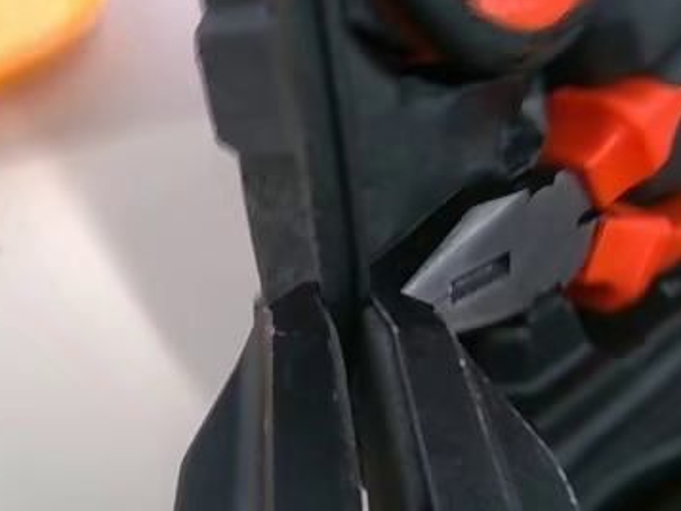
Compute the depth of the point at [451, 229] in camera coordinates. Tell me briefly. 11.6 centimetres or so.
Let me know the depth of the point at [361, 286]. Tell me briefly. 9.8 centimetres or so.
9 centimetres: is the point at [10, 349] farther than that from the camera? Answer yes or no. yes
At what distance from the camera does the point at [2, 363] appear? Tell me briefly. 16.9 centimetres from the camera.
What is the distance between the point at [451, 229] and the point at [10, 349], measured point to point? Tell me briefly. Around 11.4 centimetres, point to point.
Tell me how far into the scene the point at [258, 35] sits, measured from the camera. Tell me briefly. Looks like 8.8 centimetres.
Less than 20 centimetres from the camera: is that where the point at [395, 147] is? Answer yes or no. yes
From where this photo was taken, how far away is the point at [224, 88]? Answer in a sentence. The camera is 9.4 centimetres from the point at [224, 88].
